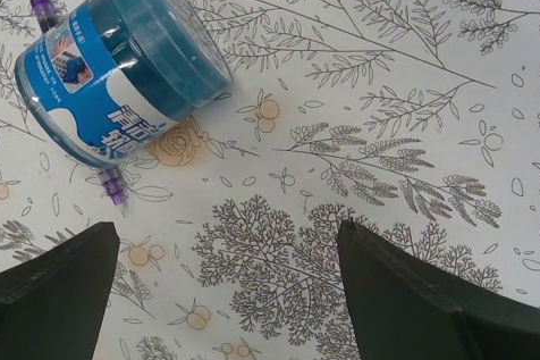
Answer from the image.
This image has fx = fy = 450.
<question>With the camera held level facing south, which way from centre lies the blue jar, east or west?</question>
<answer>east</answer>
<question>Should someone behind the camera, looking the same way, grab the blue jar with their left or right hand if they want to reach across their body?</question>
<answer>right</answer>
